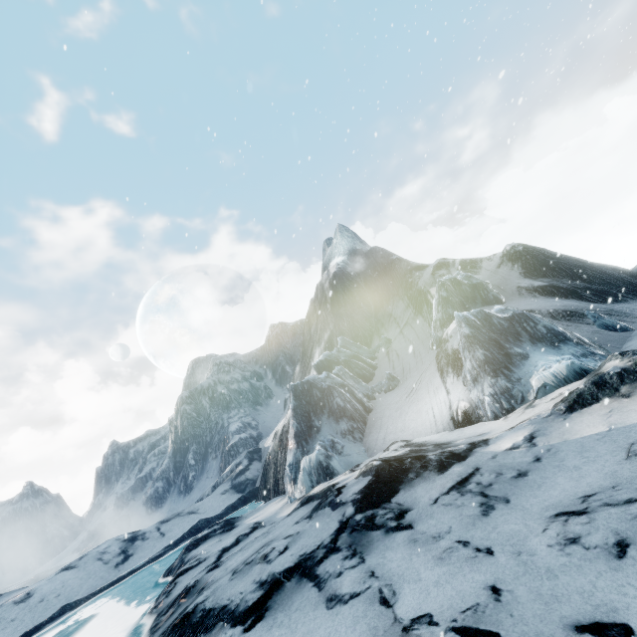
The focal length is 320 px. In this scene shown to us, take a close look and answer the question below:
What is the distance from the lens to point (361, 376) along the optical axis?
32156 millimetres

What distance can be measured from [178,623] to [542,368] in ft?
56.6

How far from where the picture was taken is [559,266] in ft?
89.6

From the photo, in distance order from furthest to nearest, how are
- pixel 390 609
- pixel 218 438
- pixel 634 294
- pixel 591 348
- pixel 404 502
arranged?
pixel 218 438 → pixel 634 294 → pixel 591 348 → pixel 404 502 → pixel 390 609

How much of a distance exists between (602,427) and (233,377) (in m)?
71.8

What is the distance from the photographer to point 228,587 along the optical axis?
9.48 metres

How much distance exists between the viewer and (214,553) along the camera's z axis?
16359 mm

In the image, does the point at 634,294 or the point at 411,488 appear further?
the point at 634,294

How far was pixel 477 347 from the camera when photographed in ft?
61.7

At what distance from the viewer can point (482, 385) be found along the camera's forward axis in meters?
17.2

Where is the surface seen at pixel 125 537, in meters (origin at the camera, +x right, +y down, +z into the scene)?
(-19.65, 22.39, 32.50)

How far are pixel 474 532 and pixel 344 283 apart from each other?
42.2 m

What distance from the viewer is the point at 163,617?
11.6 metres

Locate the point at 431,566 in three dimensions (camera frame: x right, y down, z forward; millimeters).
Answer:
(2207, 4852, 6223)

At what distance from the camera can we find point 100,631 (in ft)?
51.3

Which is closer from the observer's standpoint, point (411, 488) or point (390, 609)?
point (390, 609)

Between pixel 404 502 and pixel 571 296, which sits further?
pixel 571 296

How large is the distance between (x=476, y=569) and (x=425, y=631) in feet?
4.90

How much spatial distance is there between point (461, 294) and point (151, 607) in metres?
28.5

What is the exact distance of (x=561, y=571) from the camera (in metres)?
4.73

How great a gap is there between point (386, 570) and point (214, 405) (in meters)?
65.7

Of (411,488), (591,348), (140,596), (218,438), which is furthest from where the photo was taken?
(218,438)

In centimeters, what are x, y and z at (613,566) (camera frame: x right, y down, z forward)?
(409, 344, 442)
